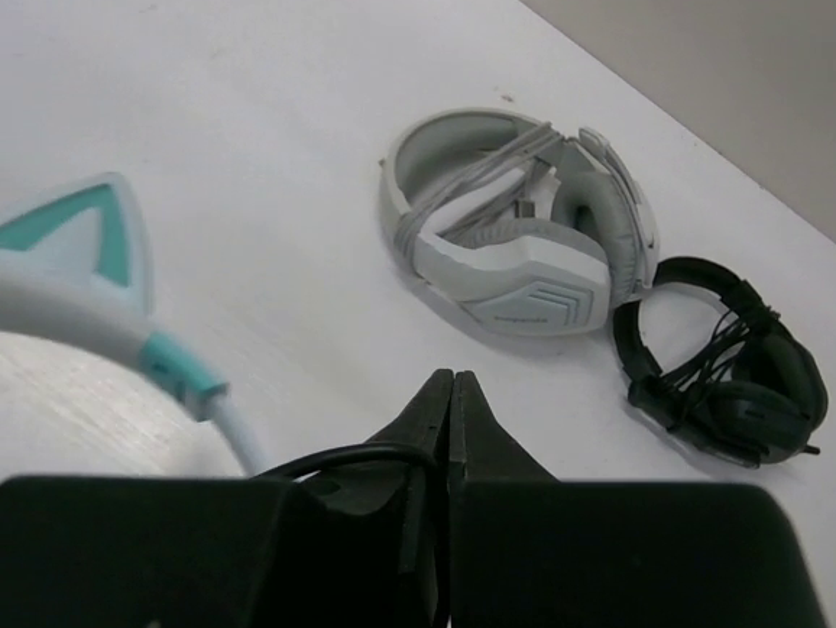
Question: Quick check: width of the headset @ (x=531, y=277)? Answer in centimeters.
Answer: 20.4 cm.

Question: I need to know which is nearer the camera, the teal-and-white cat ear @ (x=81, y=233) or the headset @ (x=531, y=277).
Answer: The teal-and-white cat ear.

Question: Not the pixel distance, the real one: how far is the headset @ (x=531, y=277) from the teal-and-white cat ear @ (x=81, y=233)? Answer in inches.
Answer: 10.5 in.

